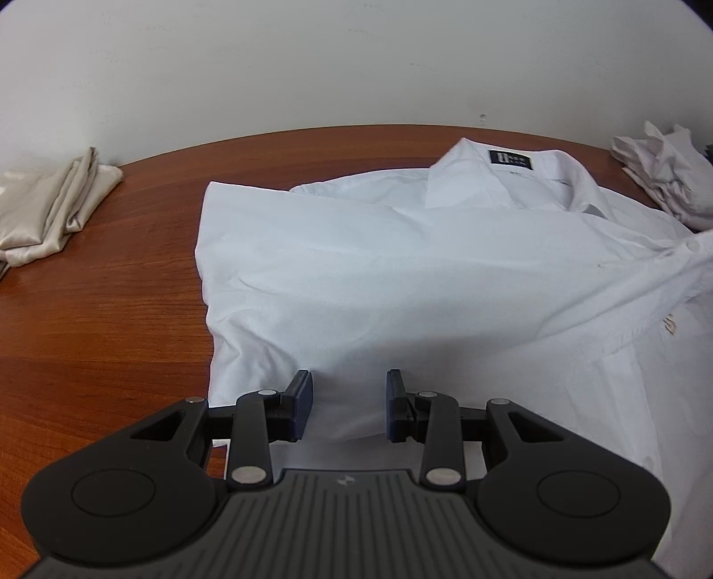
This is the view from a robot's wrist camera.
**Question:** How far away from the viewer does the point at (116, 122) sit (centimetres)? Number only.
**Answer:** 34.8

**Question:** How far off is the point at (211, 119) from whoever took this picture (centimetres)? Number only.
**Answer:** 38.3

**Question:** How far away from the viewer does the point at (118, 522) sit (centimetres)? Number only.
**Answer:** 3.9

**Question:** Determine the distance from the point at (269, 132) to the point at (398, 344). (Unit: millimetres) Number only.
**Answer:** 377

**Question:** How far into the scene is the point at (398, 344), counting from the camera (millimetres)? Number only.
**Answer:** 171

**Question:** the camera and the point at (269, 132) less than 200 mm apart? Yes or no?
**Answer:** No.

